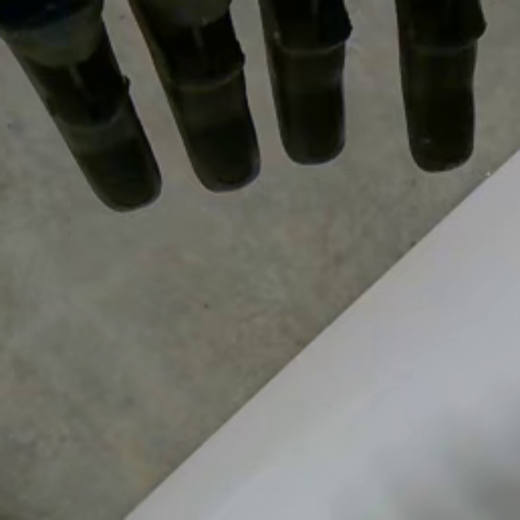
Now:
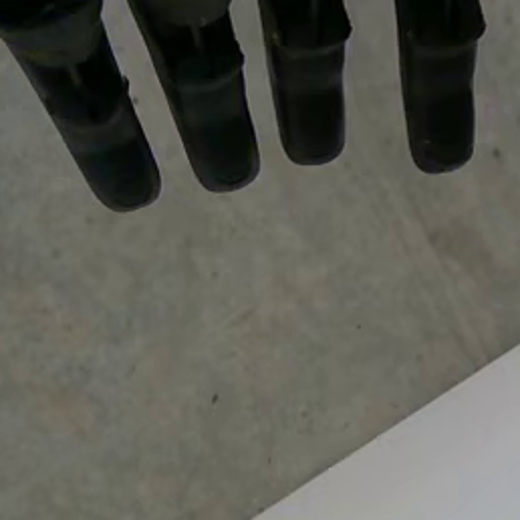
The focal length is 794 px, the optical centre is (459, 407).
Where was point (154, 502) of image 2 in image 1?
[297, 249]
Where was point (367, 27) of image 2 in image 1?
out of view
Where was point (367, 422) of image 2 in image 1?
[519, 125]
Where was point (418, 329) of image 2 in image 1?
out of view
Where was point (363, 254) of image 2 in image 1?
out of view
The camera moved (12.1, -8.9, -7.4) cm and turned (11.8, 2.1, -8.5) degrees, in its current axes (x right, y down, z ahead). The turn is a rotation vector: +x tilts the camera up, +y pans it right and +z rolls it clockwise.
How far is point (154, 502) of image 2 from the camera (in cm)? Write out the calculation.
Same point in image 1: (297, 249)
Lens distortion: small
With the camera's turn undone = (297, 249) rotated by (-11.8, -2.1, 8.5) degrees = (283, 390)
Disparity in x = 283 - 154 = 129 px
Pixels from centre = 283 - 459 = -176 px
Depth = (focal length * move right - pixels from centre * move ahead) / disparity = (794 * 12.1 - (-176) * (-7.4)) / 129 = (9607.4 - 1302.4) / 129 = 8305 / 129 = 64.4 cm
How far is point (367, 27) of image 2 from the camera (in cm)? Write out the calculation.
Same point in image 1: out of view, so can't triangulate
Estimated depth ~ 62.9 cm
